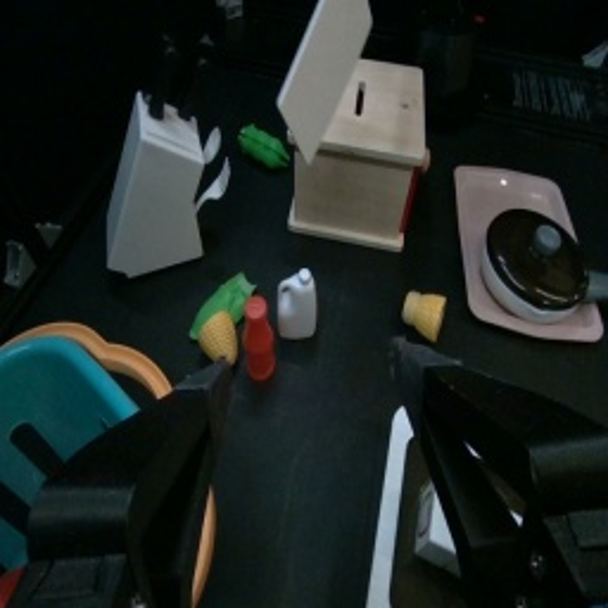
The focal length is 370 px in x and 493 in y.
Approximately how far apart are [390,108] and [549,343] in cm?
25.4

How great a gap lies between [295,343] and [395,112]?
216 millimetres

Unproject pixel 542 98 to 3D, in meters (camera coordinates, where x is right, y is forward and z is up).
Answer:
(0.393, 0.607, 0.258)

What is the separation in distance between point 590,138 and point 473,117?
169 mm

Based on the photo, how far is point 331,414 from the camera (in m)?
0.348

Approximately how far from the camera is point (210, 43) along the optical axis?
0.644 metres

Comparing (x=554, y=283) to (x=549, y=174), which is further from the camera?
(x=549, y=174)

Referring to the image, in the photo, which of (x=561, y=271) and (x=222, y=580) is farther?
(x=561, y=271)

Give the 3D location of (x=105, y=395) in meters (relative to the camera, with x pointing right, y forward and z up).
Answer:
(-0.124, 0.231, -0.042)

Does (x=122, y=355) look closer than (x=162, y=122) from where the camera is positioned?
Yes

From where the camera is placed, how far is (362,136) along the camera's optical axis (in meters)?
0.381

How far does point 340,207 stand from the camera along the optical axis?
0.429 m

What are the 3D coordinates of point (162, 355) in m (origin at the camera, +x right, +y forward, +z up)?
(-0.143, 0.374, -0.036)

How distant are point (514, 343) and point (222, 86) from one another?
51.1 cm

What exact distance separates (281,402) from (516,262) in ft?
0.876

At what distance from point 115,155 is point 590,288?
599 mm

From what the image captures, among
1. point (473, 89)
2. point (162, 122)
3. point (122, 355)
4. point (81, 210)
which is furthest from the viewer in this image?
point (473, 89)

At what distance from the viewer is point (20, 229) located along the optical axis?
40.9 cm

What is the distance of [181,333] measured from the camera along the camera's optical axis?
0.386 metres

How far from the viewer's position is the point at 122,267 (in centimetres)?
40.1

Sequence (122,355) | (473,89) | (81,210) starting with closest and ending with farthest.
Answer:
(122,355), (81,210), (473,89)

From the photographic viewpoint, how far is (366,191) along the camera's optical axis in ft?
1.338

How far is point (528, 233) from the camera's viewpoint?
0.401 meters
